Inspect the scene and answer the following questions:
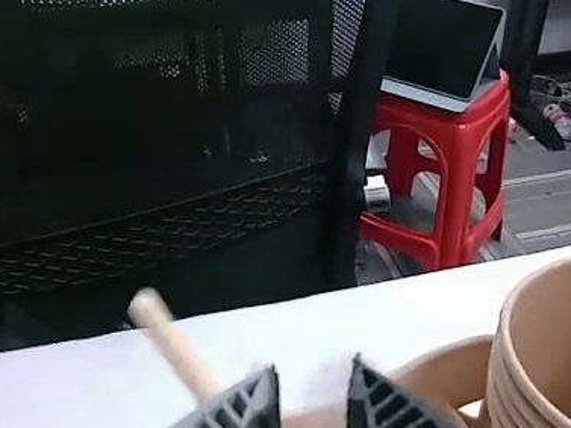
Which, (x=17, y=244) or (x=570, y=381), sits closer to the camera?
(x=570, y=381)

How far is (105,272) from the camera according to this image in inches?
27.83

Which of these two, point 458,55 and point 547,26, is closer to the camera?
point 458,55

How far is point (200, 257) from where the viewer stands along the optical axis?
0.719 m

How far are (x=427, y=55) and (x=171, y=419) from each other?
113.8cm

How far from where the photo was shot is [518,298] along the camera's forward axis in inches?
7.56

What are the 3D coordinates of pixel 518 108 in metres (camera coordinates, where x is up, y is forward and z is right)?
(0.340, 2.190, 0.750)

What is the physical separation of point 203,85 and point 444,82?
85.6cm

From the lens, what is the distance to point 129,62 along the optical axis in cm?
57.1

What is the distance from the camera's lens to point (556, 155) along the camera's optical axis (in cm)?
201.6

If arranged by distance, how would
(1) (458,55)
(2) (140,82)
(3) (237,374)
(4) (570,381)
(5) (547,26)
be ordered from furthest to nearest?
(5) (547,26) > (1) (458,55) > (2) (140,82) > (3) (237,374) > (4) (570,381)

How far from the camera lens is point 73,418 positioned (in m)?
0.377

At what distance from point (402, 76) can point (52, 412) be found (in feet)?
3.769

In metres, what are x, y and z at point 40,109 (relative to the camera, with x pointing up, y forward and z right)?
(0.086, 0.587, -0.203)

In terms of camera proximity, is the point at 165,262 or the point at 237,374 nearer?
the point at 237,374

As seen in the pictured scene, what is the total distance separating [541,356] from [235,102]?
44.5 centimetres

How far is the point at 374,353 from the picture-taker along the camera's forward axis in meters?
0.404

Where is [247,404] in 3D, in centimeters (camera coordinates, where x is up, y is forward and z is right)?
(-3.3, 11.6, -0.7)

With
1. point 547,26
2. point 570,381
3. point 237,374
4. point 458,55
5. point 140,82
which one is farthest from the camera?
point 547,26

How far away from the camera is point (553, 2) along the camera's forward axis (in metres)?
2.251

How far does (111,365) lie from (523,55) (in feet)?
6.667

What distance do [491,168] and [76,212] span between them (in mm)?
1176

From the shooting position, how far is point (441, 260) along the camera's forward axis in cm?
151.2
